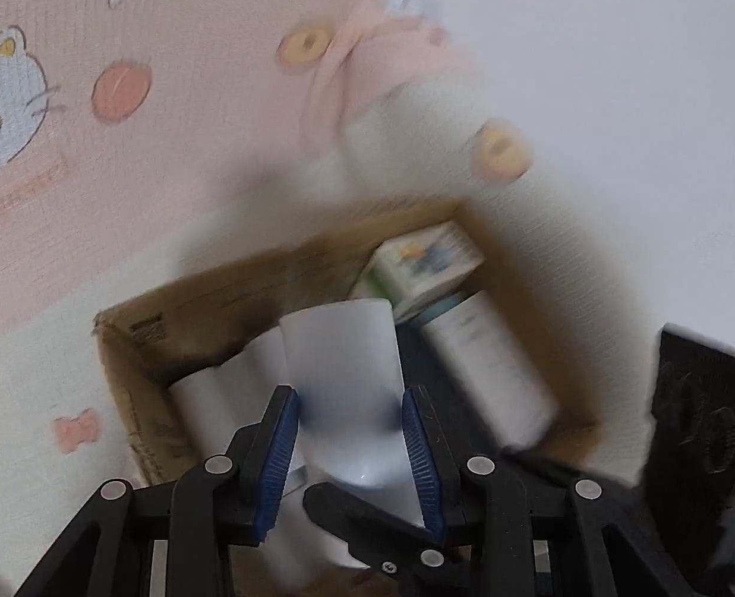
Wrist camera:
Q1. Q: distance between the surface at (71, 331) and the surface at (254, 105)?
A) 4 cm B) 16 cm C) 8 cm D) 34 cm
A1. D

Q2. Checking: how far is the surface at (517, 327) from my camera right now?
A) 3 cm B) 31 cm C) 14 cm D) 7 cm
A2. B

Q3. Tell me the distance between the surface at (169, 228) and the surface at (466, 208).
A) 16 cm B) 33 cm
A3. B

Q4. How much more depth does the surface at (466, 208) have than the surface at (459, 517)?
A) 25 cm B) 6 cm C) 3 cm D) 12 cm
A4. A

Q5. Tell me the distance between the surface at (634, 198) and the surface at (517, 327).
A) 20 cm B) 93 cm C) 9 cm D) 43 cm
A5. A

